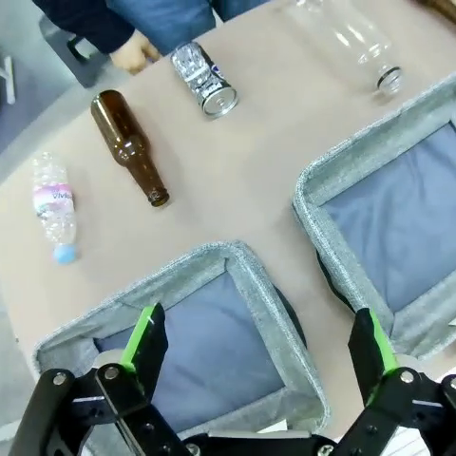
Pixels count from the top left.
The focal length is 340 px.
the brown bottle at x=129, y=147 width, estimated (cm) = 5.1
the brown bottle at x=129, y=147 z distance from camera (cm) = 42.6
